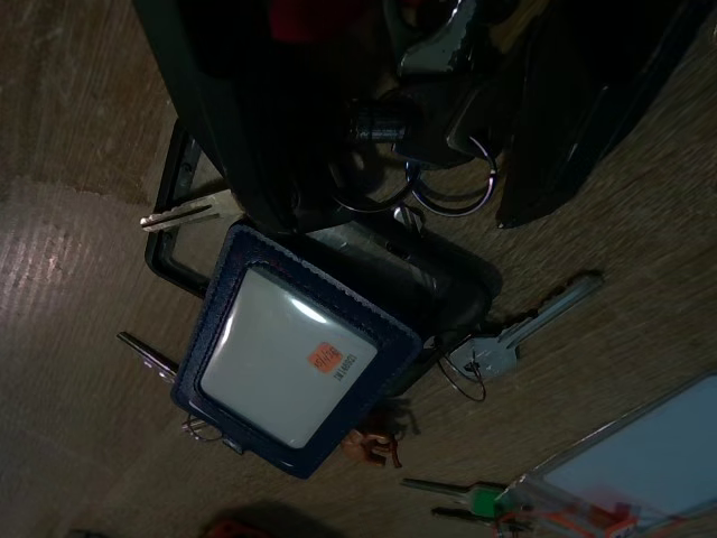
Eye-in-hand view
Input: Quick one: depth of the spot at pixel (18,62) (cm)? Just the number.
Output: 12.6
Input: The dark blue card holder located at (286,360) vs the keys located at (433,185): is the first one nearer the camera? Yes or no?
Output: No.
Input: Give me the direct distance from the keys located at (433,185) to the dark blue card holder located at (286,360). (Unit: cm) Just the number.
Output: 8.1
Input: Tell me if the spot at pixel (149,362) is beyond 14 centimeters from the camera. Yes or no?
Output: Yes.
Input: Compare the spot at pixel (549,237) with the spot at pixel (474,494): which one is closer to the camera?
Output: spot at pixel (549,237)
